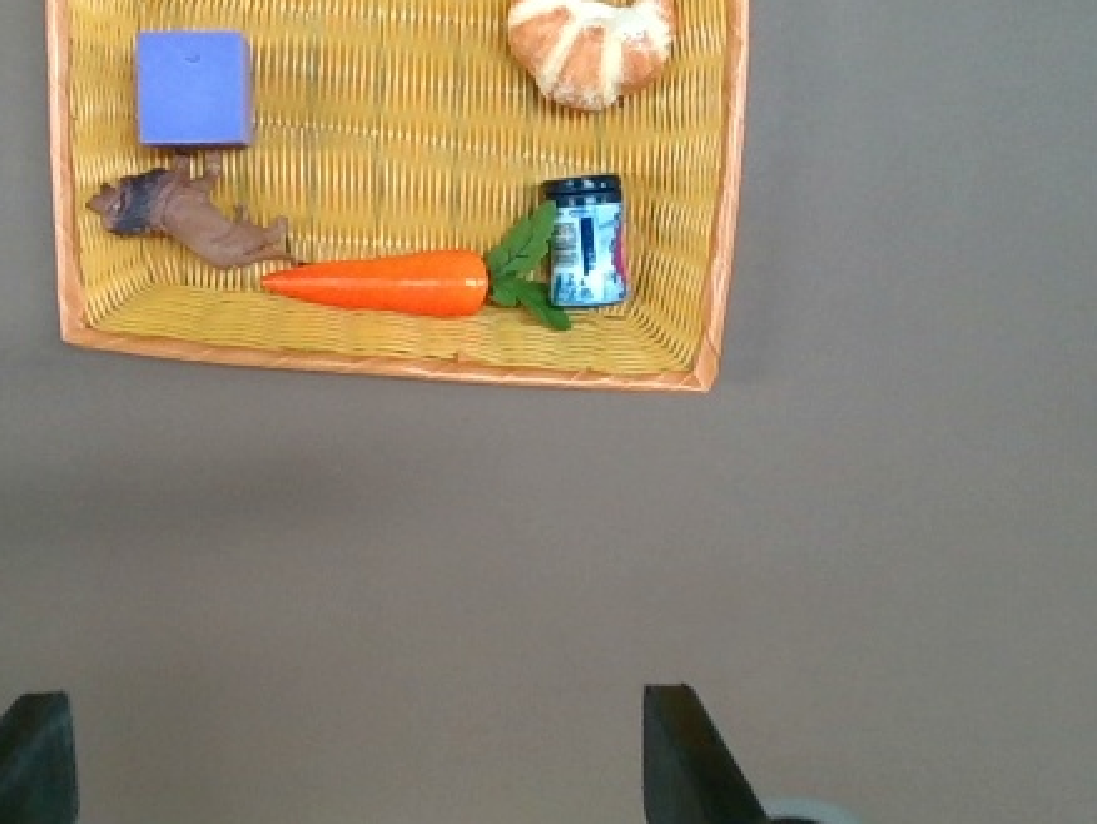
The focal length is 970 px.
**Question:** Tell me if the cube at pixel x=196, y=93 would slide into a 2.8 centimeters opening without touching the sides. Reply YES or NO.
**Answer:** NO.

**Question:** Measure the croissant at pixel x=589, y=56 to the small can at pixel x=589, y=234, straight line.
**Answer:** 10.3 centimeters.

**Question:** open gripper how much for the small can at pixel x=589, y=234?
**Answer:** 4.2 centimeters.

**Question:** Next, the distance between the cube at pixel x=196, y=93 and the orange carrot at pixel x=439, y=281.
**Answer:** 18.0 centimeters.

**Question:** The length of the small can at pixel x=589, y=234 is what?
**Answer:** 7.8 centimeters.

